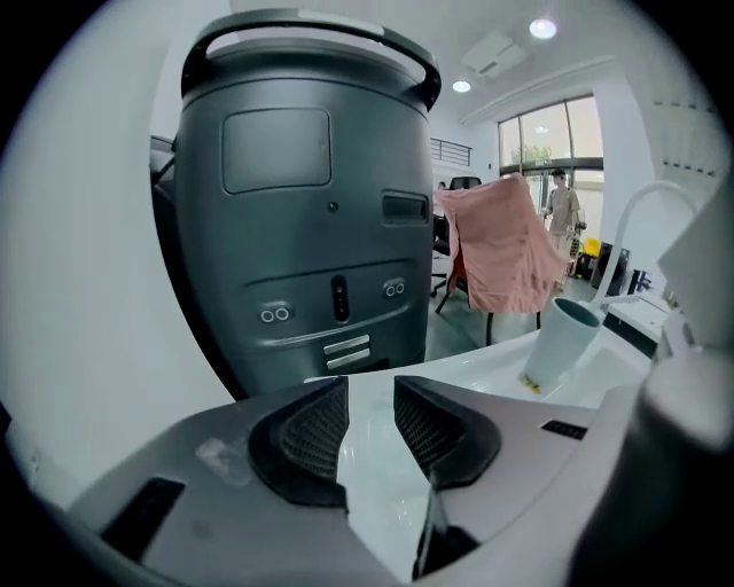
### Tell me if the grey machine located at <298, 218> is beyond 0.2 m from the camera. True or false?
true

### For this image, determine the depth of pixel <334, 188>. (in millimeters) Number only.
243

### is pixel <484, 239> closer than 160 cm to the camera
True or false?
true

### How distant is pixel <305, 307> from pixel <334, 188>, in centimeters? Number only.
20.4

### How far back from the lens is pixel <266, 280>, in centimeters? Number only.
25.5

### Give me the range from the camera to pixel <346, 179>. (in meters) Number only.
0.245

